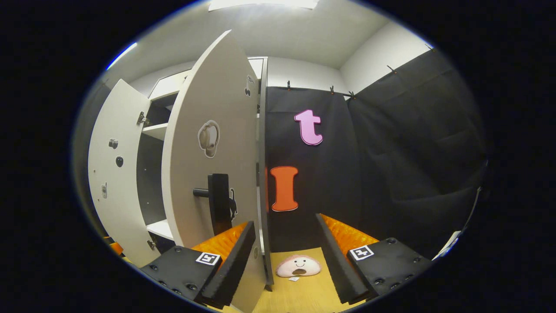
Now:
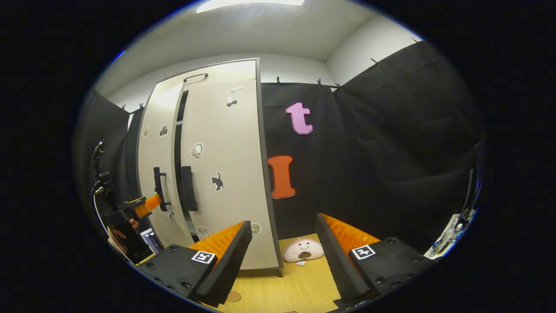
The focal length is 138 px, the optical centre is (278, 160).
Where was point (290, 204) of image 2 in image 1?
[291, 218]
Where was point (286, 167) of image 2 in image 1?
[290, 179]
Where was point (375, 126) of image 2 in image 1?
[389, 139]
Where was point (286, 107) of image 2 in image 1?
[295, 114]
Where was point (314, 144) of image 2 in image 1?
[322, 155]
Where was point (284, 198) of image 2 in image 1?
[285, 212]
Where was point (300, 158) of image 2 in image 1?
[307, 171]
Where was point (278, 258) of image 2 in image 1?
[268, 279]
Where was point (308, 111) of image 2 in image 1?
[319, 120]
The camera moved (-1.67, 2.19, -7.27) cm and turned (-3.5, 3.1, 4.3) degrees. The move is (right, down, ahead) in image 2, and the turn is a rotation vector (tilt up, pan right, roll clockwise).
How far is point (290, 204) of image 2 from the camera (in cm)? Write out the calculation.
In image 1: (291, 218)
Lens distortion: too large to triangulate
Depth ≈ 87.1 cm
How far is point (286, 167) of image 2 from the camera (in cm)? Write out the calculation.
In image 1: (290, 179)
Lens distortion: small
With the camera's turn undone = (290, 179) rotated by (3.5, -3.1, -4.3) degrees = (284, 170)
Shift in y = 170 - 167 = 3 px, too small to triangulate
Depth ≈ 88.5 cm
